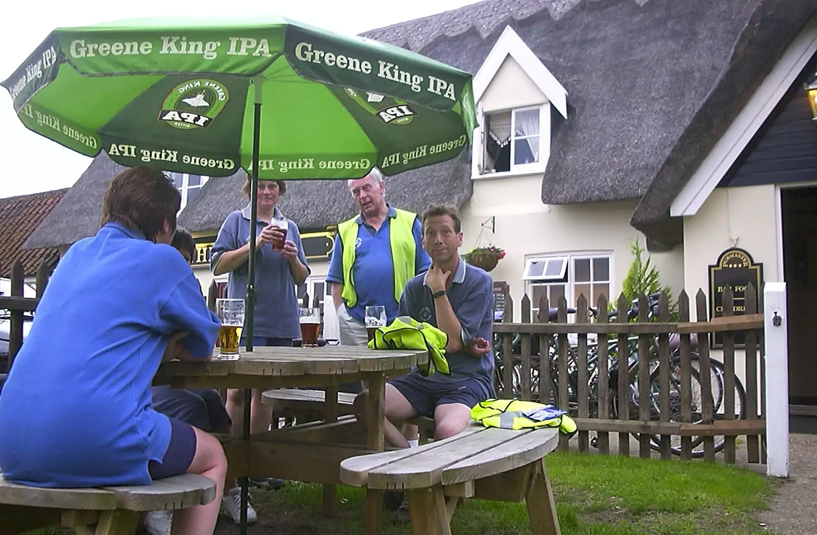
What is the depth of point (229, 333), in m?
2.573
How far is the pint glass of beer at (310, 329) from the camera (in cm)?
342.8
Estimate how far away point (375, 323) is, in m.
3.486
